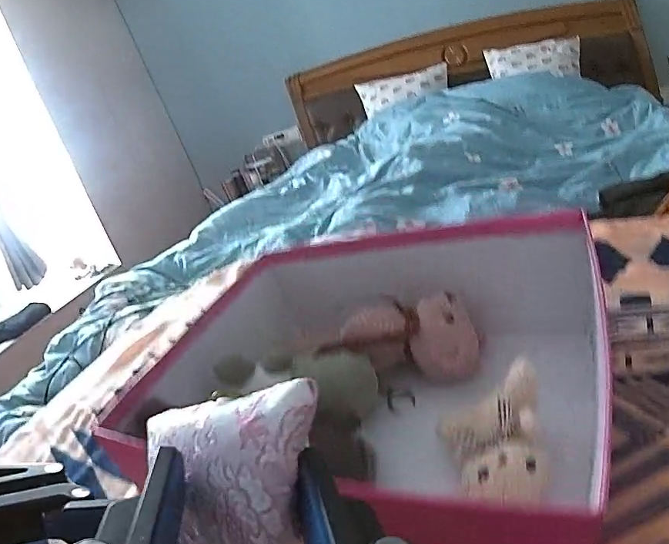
- What distance is the cream bunny seen at <502, 453> from the camera at?
- about 24 cm
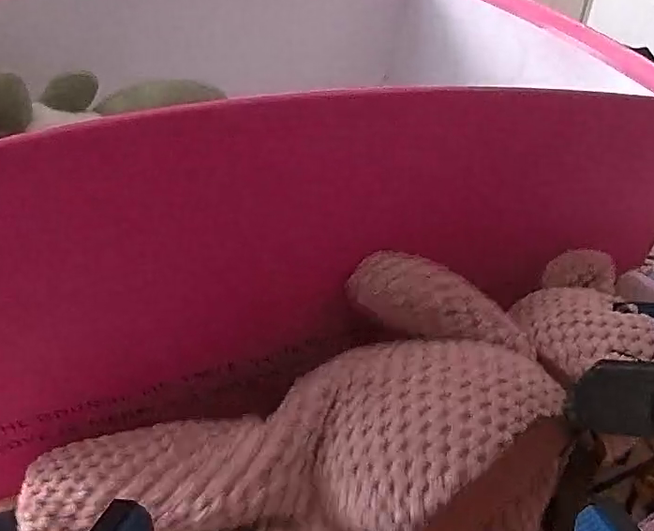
- What distance is the large magenta box seen at <270, 213> from the camera at?
- about 13 cm
